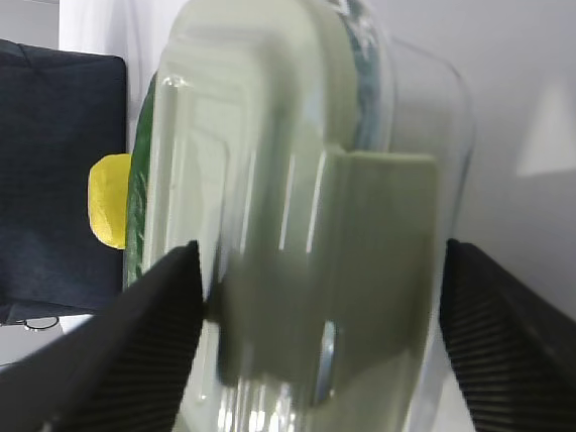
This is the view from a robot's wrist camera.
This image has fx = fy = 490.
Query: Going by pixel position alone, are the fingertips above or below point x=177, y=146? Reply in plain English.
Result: In the 2D image, the fingertips are below point x=177, y=146.
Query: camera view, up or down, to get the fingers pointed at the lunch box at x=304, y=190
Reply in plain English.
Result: In my own camera frame, to point at the lunch box at x=304, y=190 I have to go up.
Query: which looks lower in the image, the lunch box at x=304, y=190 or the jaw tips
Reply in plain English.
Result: The jaw tips are lower in the image.
